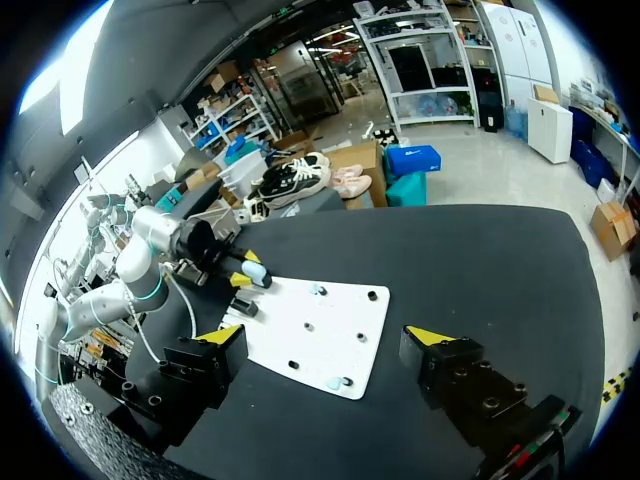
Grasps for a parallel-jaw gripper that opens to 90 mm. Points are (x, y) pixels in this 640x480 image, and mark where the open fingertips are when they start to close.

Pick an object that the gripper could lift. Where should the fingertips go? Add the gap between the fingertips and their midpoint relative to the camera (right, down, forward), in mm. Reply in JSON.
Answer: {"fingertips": [[243, 326], [268, 298]], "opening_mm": 67, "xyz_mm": [-118, 107, 341]}

